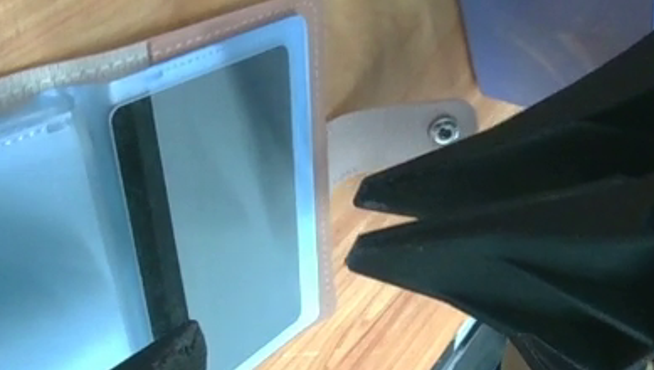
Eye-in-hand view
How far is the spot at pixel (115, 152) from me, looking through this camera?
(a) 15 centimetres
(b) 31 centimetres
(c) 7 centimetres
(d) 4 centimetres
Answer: a
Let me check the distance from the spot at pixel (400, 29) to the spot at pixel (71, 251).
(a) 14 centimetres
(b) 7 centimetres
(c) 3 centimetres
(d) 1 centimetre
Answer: a
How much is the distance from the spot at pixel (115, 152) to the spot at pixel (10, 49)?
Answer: 3 centimetres
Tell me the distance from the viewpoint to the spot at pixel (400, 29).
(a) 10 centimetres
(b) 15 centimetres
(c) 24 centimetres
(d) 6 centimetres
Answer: c
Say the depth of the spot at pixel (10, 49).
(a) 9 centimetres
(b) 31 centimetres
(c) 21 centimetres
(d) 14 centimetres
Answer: d
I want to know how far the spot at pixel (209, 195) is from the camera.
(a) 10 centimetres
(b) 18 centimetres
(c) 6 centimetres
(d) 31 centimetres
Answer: b
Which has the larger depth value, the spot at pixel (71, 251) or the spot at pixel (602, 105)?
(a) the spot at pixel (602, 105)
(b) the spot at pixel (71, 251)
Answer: a
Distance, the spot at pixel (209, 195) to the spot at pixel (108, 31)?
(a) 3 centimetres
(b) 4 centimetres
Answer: b
